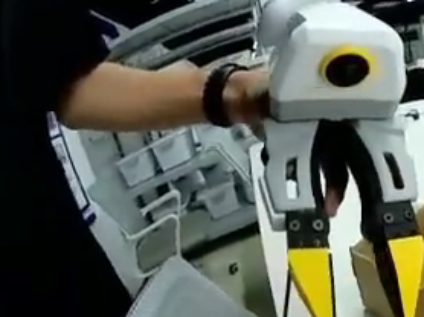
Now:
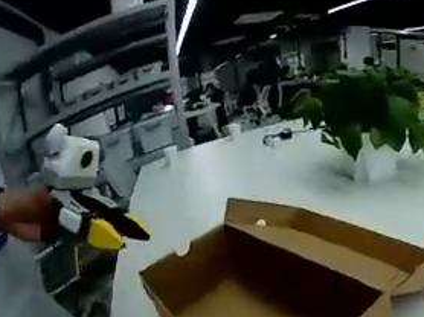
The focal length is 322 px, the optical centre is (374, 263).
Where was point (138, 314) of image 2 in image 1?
hidden
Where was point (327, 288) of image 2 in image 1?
out of view
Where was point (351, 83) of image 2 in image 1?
out of view
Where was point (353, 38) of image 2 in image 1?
out of view
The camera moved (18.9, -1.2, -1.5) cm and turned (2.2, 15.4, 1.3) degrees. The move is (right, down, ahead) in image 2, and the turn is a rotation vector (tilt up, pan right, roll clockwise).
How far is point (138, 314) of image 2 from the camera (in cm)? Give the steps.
Match in image 1: hidden, so can't triangulate
Depth ≈ 40.6 cm
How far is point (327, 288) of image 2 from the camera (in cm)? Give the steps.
Match in image 1: out of view, so can't triangulate
Depth ≈ 36.3 cm
